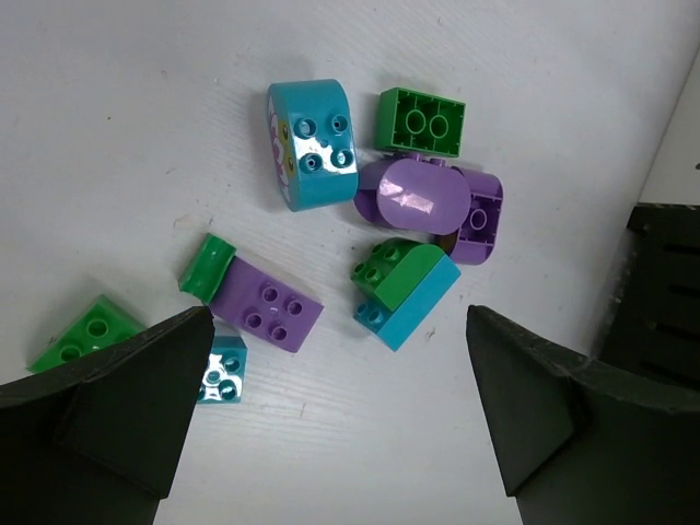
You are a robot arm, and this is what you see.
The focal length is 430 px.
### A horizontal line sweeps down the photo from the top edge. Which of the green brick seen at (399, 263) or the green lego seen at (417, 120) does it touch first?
the green lego

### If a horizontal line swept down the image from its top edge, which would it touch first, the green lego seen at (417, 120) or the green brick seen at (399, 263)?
the green lego

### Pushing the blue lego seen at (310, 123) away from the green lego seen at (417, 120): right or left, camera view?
left

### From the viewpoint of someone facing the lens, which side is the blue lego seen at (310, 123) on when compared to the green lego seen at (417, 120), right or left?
right

